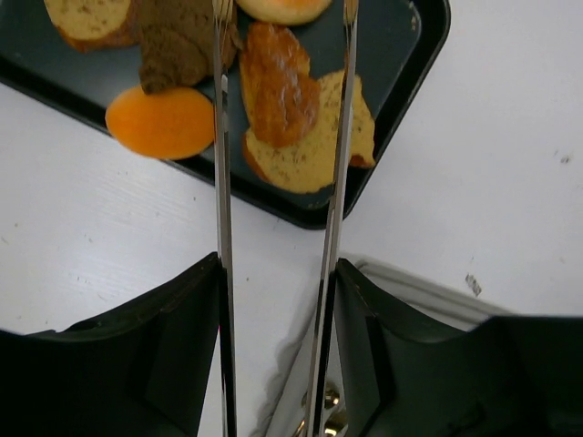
Looking at pixel column 218, row 309 and pixel column 90, row 141, the one further back is pixel column 90, row 141.
Taking depth into account, pixel column 119, row 119 and pixel column 273, row 177 are 12.6 centimetres apart.
In the real scene, pixel column 218, row 309 and pixel column 526, row 237 are separated by 39.0 centimetres, point to point.
The camera is separated from pixel column 273, row 177 by 31.1 centimetres.
The straight-line distance between pixel column 60, row 200 and pixel column 90, row 141 is 5.9 centimetres.
Checking pixel column 500, row 198 against pixel column 119, row 119, the farther from the camera turns out to be pixel column 500, row 198.
